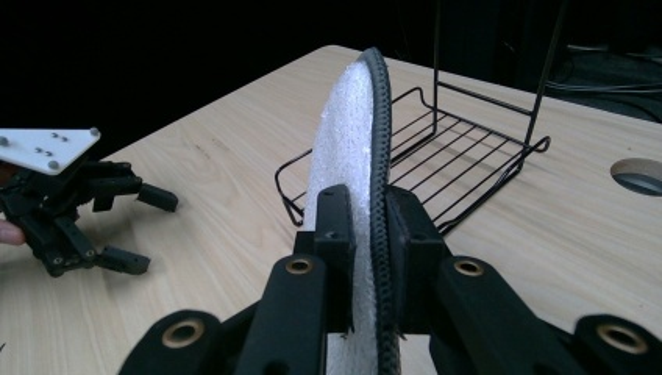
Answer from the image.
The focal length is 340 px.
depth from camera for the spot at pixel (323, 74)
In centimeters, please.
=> 57.4 cm.
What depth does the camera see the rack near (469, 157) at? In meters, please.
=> 0.351 m.
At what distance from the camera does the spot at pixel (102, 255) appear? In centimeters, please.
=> 29.7 cm.
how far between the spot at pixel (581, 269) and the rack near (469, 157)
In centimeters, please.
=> 14.6 cm.
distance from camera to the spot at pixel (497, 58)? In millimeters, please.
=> 1240 mm.
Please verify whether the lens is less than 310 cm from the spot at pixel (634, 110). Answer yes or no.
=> Yes.
